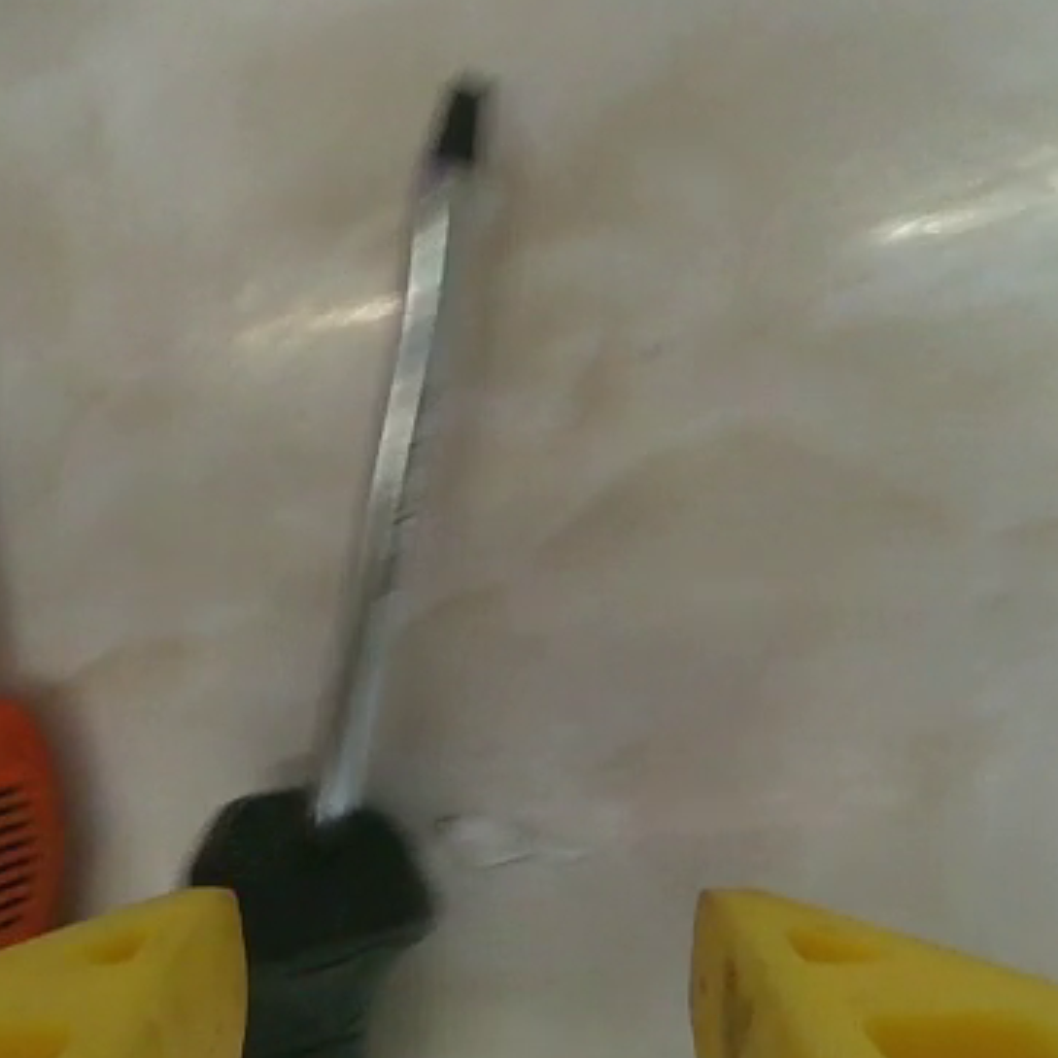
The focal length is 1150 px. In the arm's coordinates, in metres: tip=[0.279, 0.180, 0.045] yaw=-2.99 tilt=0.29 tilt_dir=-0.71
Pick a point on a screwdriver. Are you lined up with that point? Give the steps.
Screwdriver: at (322, 872)
Going straight down, the gripper lands at: (527, 754)
Gap right in the picture ~ -0.020 m
Gap up in the picture ~ -0.009 m
Picture right, in the arm's axes = (cos(yaw), sin(yaw)) = (cos(-2.99), sin(-2.99)) = (-0.989, -0.151)
Picture up, in the arm's axes = (-sin(yaw), cos(yaw)) = (0.151, -0.989)
Move = gap right * picture right + gap up * picture up = -0.020 * (-0.989, -0.151) + (-0.009) * (0.151, -0.989) = (0.018, 0.012) m
Goal = tip + move = (0.279, 0.180) + (0.018, 0.012) = (0.297, 0.192) m
Distance to move = sqrt(0.018**2 + 0.012**2) = 0.022 m
Lined up (within 0.02 m)? 0.022 >= 0.02, so no
